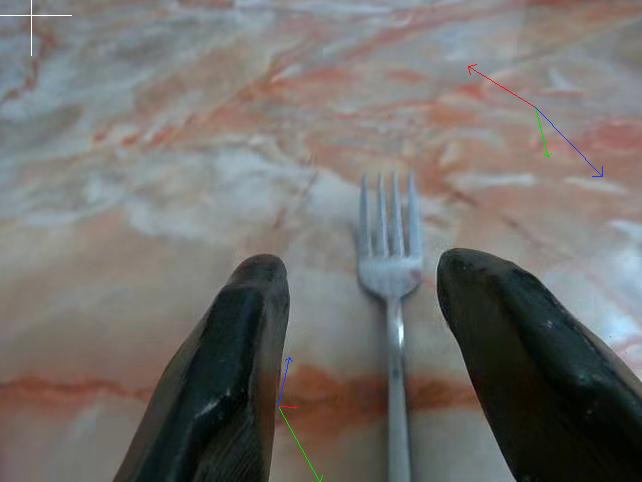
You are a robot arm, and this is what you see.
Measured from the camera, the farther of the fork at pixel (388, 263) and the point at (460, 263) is the fork at pixel (388, 263).
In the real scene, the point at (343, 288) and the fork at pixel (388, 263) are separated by 2.0cm, point to point.
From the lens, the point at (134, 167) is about 22.1cm away.
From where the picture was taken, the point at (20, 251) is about 17.9cm away.
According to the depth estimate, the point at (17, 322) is 15.0cm from the camera.
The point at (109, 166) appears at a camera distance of 22.4cm.
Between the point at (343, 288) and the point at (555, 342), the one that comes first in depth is the point at (555, 342).
